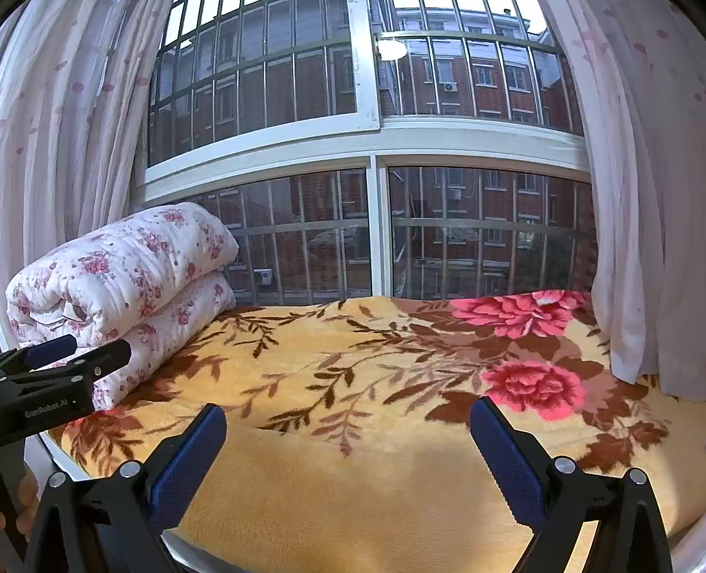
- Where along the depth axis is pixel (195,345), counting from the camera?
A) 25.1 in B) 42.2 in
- A) 25.1 in
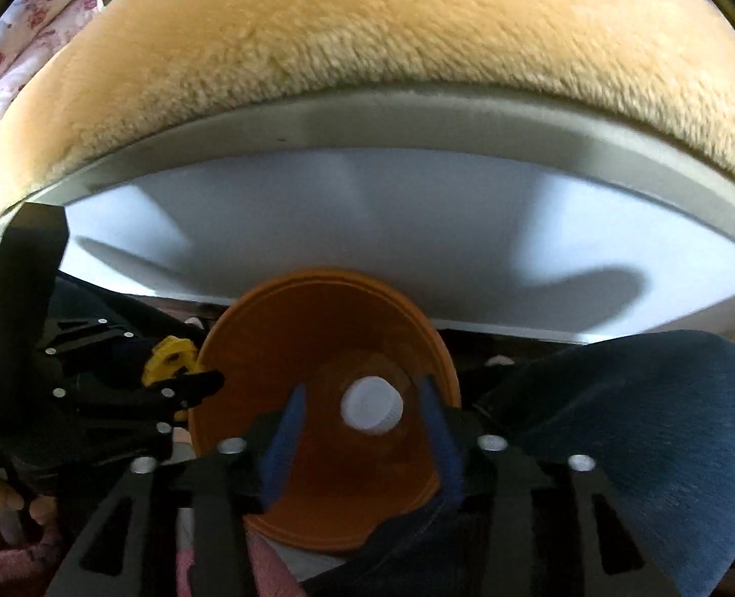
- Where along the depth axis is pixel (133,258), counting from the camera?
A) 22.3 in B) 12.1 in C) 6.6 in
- B) 12.1 in
